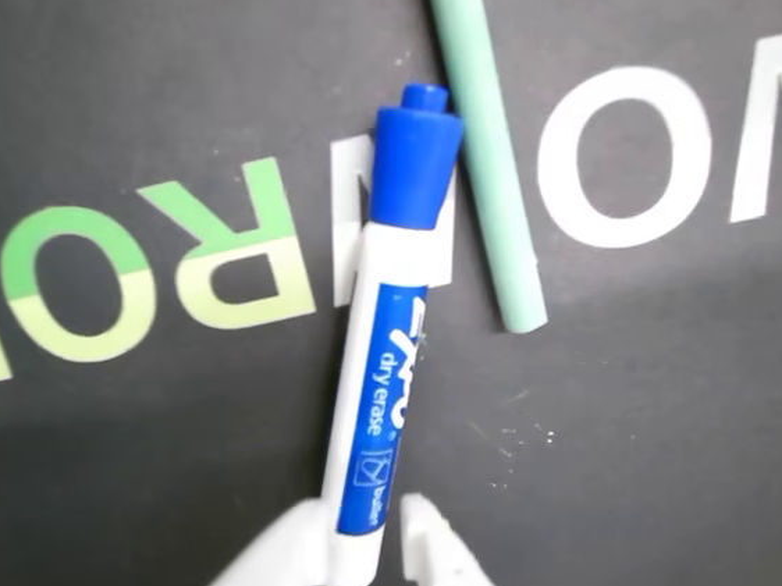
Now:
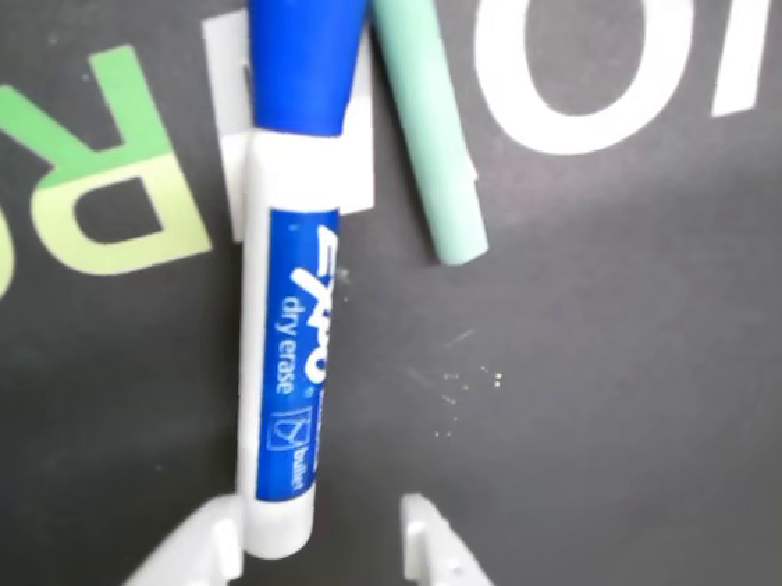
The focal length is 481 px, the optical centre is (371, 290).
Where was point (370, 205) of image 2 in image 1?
[448, 281]
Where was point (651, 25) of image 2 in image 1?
[678, 152]
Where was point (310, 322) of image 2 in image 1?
[400, 374]
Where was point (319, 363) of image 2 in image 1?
[402, 411]
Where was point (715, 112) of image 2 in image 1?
[733, 218]
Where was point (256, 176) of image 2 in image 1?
[366, 257]
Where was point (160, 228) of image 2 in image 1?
[277, 294]
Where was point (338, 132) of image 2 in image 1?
[432, 227]
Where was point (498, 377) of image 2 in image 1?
[550, 435]
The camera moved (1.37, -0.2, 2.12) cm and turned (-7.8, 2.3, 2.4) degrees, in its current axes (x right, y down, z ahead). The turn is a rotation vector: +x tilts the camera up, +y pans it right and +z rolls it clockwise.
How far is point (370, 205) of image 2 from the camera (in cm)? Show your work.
Match in image 1: (448, 281)
Lens distortion: small
Corrected for the turn = (448, 281) rotated by (7.8, -2.3, -2.4) degrees = (427, 212)
Parallax in x = 427 − 370 = 57 px
Pixels from centre = 427 − 371 = 56 px
Depth = (focal length × move right − pixels from centre × move ahead) / parallax = (481 × 1.37 − 56 × 2.12) / 57 = (658.97 − 118.72) / 57 = 540.25 / 57 = 9.5 cm
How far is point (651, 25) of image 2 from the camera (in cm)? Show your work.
Match in image 1: (678, 152)
Lens distortion: small
Corrected for the turn = (678, 152) rotated by (7.8, -2.3, -2.4) degrees = (659, 69)
Parallax in y = 69 − 25 = 44 px
Pixels from centre = 69 − 290 = -221 px
Depth = (focal length × move down − pixels from centre × move ahead) / parallax = (481 × (-0.2) − (-221) × 2.12) / 44 = (-96.2 − (-468.52)) / 44 = 372.32 / 44 = 8.5 cm
